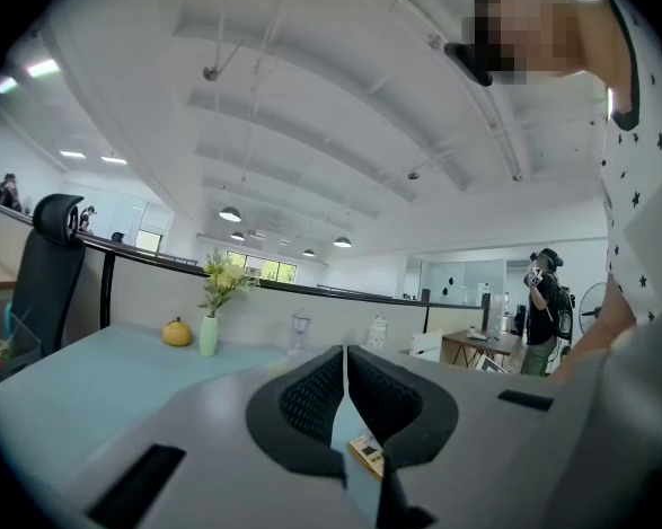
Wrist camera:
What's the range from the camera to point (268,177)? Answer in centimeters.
385.8 cm
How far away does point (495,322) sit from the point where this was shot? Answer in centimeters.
304.3 cm
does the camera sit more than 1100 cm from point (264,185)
no
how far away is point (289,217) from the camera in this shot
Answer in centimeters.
561.9 cm
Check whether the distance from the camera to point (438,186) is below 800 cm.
yes
